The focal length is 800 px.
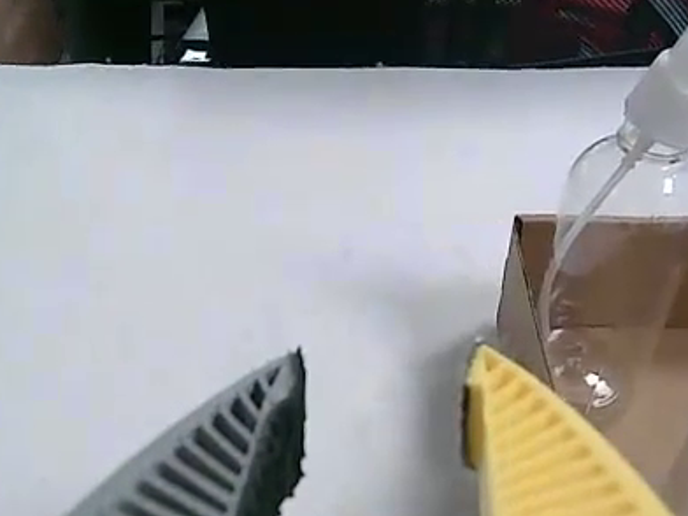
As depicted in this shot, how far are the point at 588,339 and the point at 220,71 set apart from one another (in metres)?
0.213

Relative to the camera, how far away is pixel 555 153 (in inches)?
13.36

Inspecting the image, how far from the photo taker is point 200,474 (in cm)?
9.9

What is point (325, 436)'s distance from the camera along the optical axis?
0.785 ft

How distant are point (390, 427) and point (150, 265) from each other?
10.3cm

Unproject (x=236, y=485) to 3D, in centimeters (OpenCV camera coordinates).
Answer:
(-1.3, 2.7, 9.9)

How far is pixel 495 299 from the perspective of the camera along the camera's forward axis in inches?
10.93

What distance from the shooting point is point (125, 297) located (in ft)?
0.896

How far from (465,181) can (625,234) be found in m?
0.118

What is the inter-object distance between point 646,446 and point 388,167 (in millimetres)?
142

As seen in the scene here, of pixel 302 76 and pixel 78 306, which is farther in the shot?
pixel 302 76

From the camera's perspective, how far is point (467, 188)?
1.045 feet

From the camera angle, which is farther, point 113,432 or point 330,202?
point 330,202

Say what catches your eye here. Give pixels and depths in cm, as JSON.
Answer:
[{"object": "capped bottle", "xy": [627, 257], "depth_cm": 21.2}]

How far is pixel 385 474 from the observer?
0.232 metres

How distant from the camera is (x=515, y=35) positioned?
21.66 inches

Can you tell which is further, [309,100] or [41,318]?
[309,100]

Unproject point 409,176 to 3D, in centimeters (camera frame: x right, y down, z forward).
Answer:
(2.7, -3.3, 32.1)
